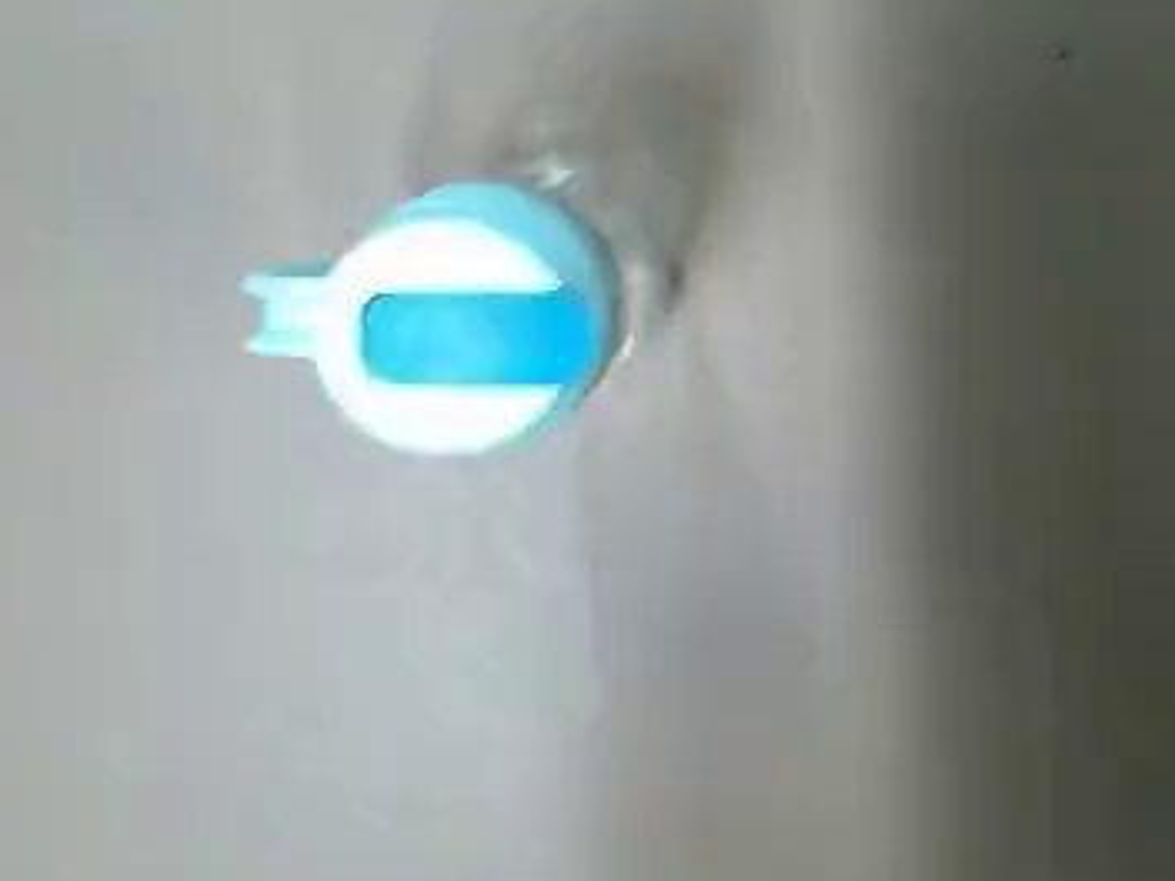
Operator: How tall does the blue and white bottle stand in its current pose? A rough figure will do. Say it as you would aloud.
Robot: Nineteen centimetres.
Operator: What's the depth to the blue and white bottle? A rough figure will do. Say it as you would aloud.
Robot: Thirty centimetres.
